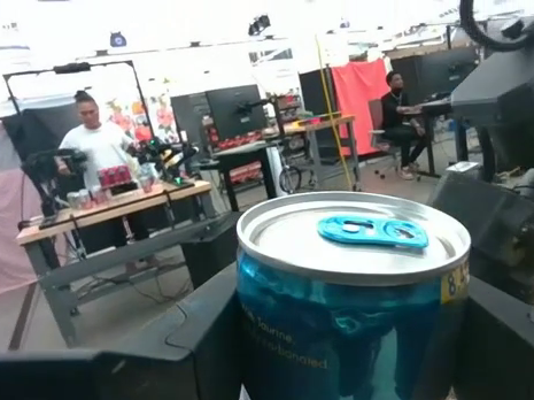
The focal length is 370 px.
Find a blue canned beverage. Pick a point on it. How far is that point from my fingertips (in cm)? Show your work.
Where the fingertips would meet: at (342, 275), depth ≈ 11.0 cm
Blue canned beverage: at (350, 292), depth ≈ 6.6 cm
Forward = object depth − fingertip depth = 6.6 − 11.0 = -4.4 cm
Right of the fingertips ≈ -0.2 cm
Down from the fingertips ≈ -0.5 cm
Straight-line distance = √(forward² + right² + down²) = √((-4.4)² + (-0.2)² + (-0.5)²) = 4.4 cm
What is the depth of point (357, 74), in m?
5.317
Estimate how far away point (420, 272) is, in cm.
6.8
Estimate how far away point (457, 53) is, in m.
4.158
